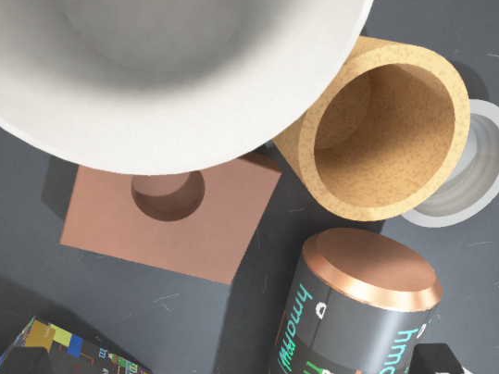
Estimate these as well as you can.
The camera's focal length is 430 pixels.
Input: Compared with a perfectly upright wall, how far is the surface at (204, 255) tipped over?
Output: 90 deg
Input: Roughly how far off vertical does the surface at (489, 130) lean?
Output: 21 deg
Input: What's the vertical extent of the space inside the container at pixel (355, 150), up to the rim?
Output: 0.051m
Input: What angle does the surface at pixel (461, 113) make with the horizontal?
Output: 0 deg
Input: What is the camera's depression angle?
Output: 65 deg
